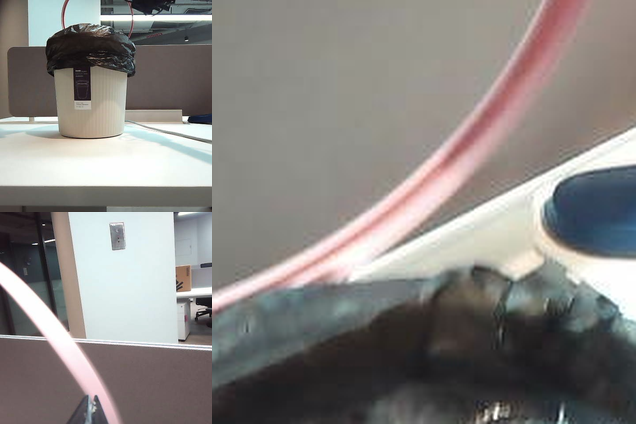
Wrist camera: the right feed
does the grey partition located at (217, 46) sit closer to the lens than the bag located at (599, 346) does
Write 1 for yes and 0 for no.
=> 0
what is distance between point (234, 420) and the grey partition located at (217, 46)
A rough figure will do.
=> About 0.26 m
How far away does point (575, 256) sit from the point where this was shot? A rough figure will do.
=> About 0.76 m
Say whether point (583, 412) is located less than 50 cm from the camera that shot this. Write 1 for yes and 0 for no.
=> 1
